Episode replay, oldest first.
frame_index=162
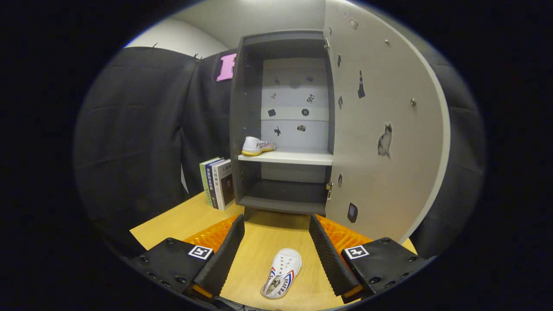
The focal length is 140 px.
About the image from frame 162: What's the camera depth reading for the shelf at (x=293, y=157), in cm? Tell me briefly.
That's 47.4 centimeters.
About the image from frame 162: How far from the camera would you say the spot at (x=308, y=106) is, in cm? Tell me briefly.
Depth: 63.7 centimeters.
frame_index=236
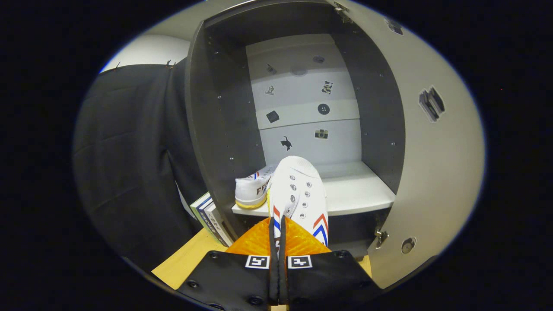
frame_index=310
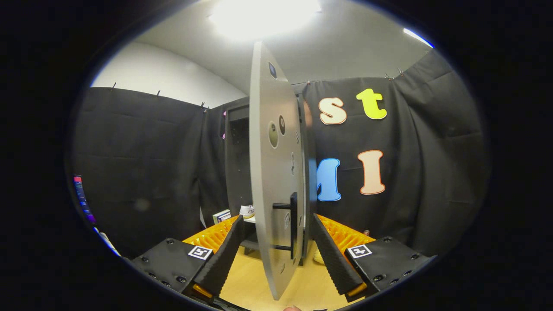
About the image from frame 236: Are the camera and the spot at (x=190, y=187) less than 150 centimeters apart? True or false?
True.
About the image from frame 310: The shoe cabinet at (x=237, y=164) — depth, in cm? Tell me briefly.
68.9 centimeters, roughly.
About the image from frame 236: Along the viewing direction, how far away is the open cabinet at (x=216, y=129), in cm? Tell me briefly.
Its depth is about 25.3 centimeters.
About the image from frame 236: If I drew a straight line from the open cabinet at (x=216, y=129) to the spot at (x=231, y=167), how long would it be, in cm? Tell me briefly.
Straight line: 9.9 centimeters.
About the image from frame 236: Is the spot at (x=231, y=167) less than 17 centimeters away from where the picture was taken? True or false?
False.
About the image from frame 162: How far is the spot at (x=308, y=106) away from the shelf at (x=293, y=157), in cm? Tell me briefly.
Around 34.3 centimeters.
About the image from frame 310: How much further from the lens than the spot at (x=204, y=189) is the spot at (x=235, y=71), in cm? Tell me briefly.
It's 62.5 centimeters farther away.
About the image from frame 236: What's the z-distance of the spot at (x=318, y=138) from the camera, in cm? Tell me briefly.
Around 43.9 centimeters.
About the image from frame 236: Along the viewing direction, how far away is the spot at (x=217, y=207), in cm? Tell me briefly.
24.5 centimeters.
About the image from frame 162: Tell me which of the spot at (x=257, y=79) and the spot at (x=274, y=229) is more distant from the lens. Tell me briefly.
The spot at (x=257, y=79) is the more distant one.
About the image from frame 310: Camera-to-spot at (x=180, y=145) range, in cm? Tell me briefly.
About 99.0 centimeters from the camera.
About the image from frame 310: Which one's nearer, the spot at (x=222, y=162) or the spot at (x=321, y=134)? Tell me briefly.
Should be the spot at (x=321, y=134).
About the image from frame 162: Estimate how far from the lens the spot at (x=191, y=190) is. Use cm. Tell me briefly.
The spot at (x=191, y=190) sits about 95.2 centimeters away.
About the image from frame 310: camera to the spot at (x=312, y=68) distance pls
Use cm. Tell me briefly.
It's roughly 152.7 centimeters from the lens.
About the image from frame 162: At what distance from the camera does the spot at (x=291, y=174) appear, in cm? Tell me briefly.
I'd estimate 73.7 centimeters.
